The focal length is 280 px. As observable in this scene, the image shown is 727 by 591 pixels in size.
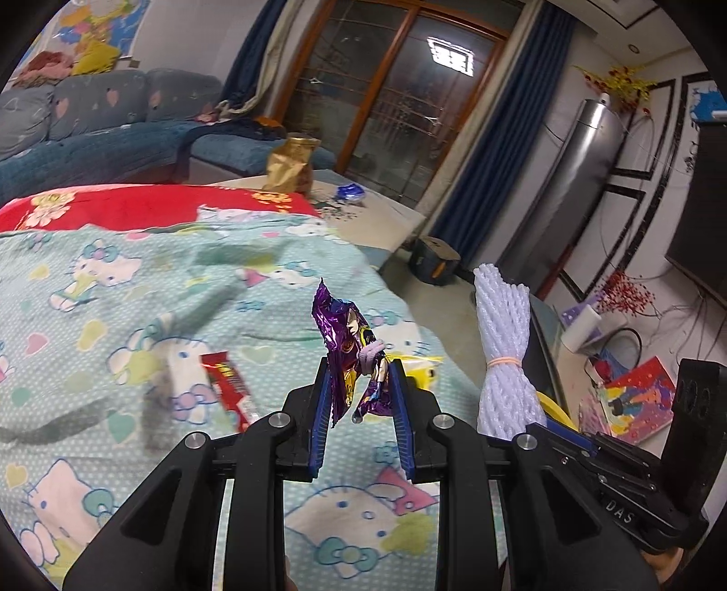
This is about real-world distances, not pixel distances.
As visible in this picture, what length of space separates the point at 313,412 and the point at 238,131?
7.214 feet

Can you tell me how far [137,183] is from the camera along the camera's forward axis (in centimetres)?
124.7

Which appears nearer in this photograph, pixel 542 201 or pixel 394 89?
pixel 542 201

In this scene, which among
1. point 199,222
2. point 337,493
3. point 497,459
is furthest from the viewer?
point 199,222

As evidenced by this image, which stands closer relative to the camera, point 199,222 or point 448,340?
point 199,222

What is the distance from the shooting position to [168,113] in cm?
164.4

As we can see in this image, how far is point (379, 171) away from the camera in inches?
91.47

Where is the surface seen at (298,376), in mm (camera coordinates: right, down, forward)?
(-57, 69, 238)

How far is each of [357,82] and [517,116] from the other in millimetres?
1393

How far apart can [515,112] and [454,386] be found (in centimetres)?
205.6

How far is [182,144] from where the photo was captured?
1.451 m

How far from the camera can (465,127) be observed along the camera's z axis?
1.617m

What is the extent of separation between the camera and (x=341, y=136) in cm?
223.8

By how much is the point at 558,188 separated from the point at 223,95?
2.783 meters

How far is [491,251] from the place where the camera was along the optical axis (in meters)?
2.057

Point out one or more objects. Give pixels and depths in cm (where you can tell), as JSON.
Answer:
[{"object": "sofa", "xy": [91, 127]}, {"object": "crumpled purple foil wrapper", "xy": [348, 328], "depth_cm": 12.2}, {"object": "red wrapper", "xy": [230, 384], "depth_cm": 18.8}, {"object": "yellow packet", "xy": [423, 371], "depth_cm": 25.2}, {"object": "bedspread", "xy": [114, 318]}, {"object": "gold bag", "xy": [291, 164], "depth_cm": 88.9}]

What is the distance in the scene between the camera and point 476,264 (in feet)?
7.021

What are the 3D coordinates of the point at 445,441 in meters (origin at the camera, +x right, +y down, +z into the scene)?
(0.023, 0.040, 0.068)
